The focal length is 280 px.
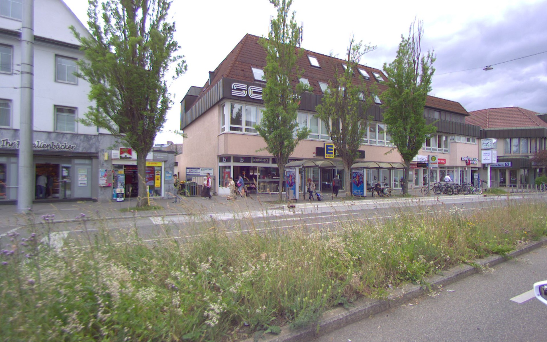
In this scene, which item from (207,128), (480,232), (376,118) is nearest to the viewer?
(480,232)

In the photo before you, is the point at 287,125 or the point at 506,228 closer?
the point at 506,228

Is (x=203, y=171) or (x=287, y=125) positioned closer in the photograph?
(x=287, y=125)

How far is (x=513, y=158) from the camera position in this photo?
126ft

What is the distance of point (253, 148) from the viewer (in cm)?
2239

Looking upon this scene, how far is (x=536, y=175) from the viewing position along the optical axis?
3416 cm

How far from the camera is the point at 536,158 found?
35904mm

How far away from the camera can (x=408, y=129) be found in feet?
76.9

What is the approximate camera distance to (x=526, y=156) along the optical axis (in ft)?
120

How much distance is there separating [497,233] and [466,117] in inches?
1912

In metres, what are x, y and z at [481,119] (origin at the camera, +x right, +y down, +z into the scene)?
(31.36, -7.81, 42.74)

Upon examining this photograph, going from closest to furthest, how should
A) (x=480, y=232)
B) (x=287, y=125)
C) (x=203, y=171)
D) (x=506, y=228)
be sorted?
(x=480, y=232), (x=506, y=228), (x=287, y=125), (x=203, y=171)

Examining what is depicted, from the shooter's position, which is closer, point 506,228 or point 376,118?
point 506,228

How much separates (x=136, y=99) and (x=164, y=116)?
1600 mm

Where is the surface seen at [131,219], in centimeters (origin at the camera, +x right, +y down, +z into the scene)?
(-526, 164, 1027)

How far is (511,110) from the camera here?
1674 inches

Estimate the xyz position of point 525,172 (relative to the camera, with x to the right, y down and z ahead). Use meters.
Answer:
(35.80, -0.12, 40.14)

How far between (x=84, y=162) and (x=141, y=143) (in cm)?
653

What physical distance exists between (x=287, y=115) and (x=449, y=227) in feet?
50.6

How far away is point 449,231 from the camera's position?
16.8 ft

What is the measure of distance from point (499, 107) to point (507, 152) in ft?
24.1

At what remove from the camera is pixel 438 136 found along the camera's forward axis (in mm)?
37074

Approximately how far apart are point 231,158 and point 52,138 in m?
11.4
